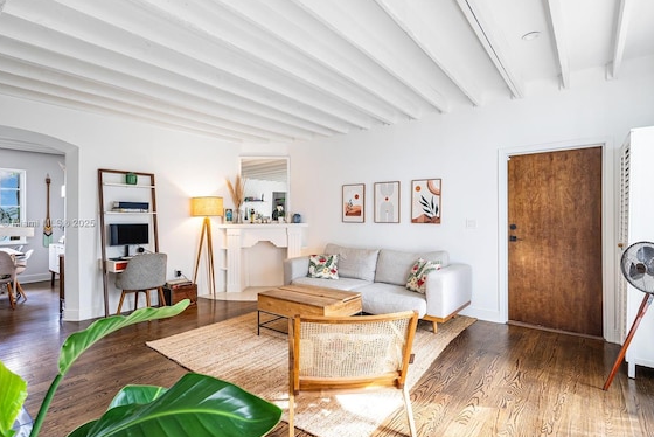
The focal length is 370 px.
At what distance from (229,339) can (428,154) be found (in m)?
3.16

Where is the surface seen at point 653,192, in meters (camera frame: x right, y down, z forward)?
(2.35, -0.19, 2.69)

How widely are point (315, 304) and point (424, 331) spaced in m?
1.29

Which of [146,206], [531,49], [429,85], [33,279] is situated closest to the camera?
[531,49]

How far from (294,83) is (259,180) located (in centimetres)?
262

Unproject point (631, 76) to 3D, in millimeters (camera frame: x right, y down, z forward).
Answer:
(2760, -1287, 3403)

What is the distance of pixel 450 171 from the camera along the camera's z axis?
4431 mm

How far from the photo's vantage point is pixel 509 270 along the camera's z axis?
4.09 metres

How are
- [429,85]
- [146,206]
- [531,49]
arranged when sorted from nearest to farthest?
[531,49] < [429,85] < [146,206]

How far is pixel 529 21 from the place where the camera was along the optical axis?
270 cm

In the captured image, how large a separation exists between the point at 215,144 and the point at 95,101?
74.9 inches

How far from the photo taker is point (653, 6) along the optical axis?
8.39 ft

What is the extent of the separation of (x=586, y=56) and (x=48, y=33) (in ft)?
14.3

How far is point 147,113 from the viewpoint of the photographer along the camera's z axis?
4403mm

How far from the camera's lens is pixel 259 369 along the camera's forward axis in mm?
2831

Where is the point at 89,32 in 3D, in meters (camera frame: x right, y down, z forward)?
(-1.68, -1.31, 2.56)

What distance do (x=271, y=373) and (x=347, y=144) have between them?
355 centimetres

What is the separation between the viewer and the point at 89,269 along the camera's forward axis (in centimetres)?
432

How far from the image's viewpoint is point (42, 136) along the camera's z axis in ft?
12.9

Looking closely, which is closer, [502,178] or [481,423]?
[481,423]

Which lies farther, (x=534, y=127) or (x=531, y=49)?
(x=534, y=127)

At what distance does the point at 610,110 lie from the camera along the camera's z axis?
3.51 meters

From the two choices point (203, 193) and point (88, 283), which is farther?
point (203, 193)
